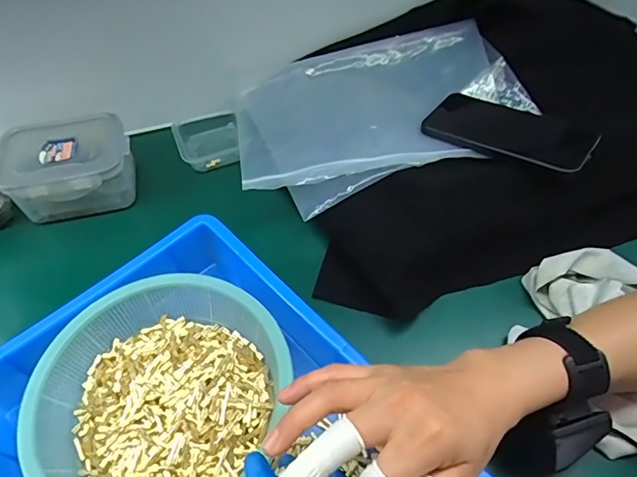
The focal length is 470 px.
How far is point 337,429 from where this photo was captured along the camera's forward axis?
251 millimetres

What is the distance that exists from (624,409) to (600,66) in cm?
52.2

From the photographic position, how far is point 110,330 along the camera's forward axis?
1.302ft

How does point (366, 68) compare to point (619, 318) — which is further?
point (366, 68)

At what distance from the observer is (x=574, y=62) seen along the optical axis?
2.264ft

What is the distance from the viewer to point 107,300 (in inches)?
14.88

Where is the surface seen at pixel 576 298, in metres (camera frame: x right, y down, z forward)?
(0.235, 0.055, 0.425)

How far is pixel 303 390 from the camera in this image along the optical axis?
0.292m

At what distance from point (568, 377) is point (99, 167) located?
44.5cm

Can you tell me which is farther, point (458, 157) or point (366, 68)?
point (366, 68)

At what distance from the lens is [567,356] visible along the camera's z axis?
1.030ft

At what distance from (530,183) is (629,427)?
0.720 ft

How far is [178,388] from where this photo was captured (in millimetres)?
346

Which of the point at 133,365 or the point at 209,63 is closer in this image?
the point at 133,365

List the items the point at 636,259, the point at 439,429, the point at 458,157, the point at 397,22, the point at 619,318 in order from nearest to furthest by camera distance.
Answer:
1. the point at 439,429
2. the point at 619,318
3. the point at 458,157
4. the point at 636,259
5. the point at 397,22

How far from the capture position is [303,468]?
0.243 metres

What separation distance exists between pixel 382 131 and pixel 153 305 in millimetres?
288

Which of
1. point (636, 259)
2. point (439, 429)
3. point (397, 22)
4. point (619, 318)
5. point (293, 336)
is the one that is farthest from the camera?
point (397, 22)

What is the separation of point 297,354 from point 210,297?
0.091 m

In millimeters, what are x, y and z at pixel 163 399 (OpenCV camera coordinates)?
(-113, 118, 340)

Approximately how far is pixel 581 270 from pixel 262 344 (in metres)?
0.308

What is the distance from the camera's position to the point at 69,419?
35.9 cm

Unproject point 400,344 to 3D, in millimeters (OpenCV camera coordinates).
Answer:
(78, 101, 446)
